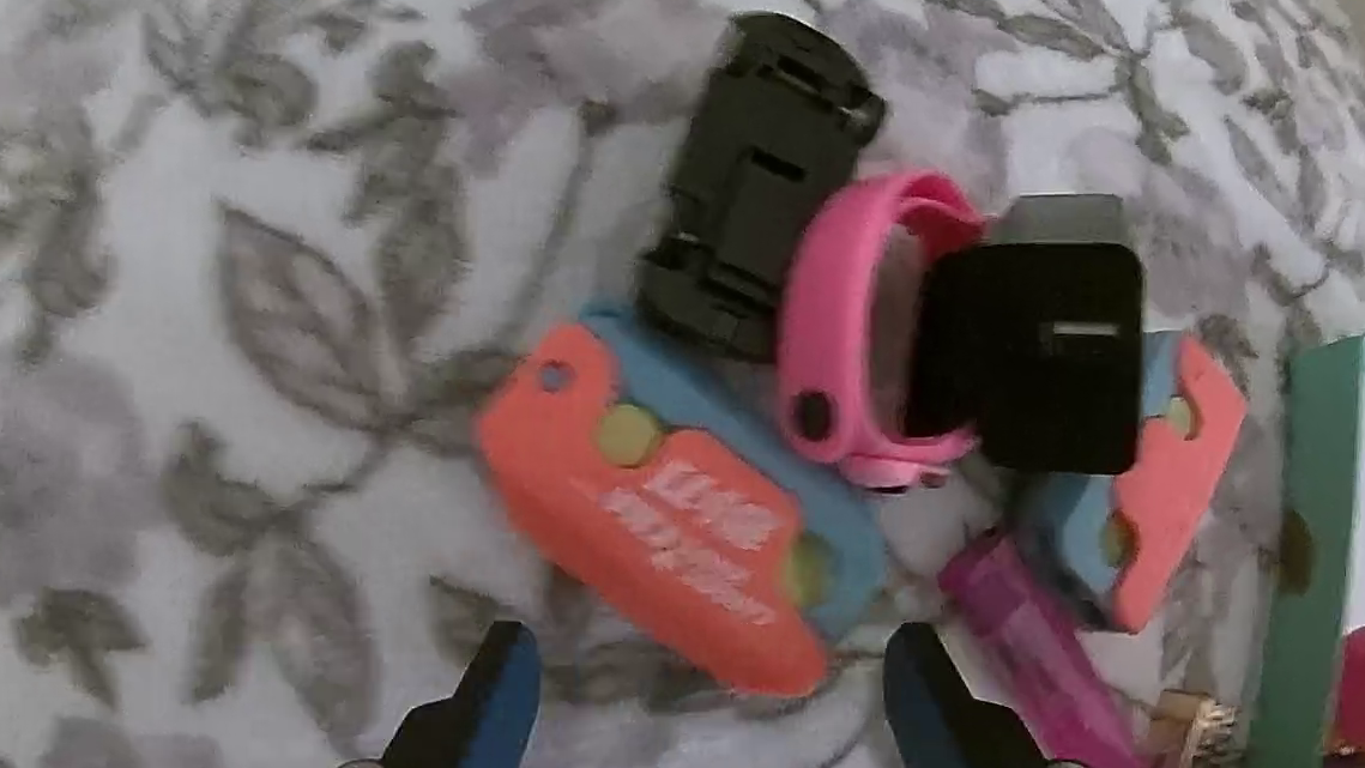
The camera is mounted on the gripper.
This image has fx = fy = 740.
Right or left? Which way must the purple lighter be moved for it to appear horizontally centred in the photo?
left

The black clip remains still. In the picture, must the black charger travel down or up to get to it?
up

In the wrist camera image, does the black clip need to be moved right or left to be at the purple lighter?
right

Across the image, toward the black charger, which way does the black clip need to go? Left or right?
right

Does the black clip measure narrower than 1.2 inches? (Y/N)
Y

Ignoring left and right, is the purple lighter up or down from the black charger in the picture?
down

